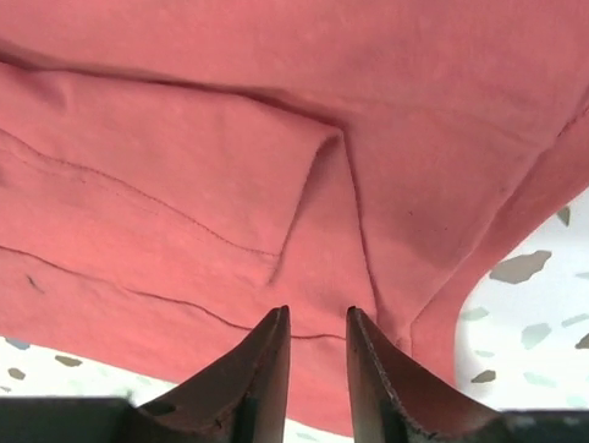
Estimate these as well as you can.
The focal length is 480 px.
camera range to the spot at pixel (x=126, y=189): 18.2 cm
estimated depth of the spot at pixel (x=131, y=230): 19.5 cm
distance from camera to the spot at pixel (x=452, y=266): 17.1 cm
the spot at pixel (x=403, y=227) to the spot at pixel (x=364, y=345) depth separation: 5.7 cm
